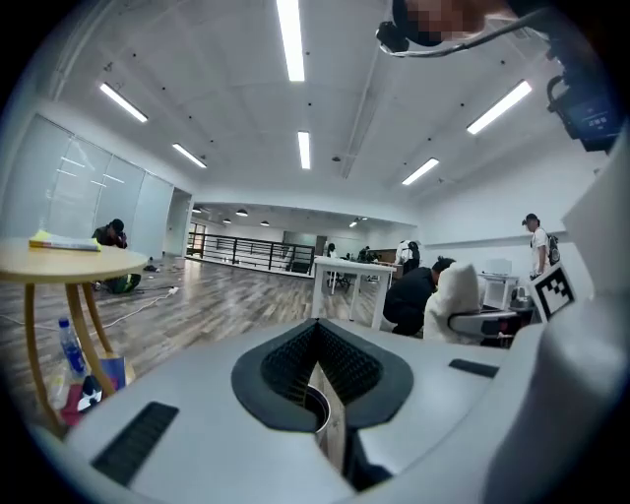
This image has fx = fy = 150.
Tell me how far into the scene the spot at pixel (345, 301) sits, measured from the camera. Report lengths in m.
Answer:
2.531
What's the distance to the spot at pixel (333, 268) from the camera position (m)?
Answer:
1.049
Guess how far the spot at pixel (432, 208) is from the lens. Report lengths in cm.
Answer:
390.3
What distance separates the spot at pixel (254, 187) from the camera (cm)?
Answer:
450.6
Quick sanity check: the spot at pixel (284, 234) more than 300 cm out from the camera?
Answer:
Yes.
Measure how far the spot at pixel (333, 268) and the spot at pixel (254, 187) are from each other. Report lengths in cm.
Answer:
459.1
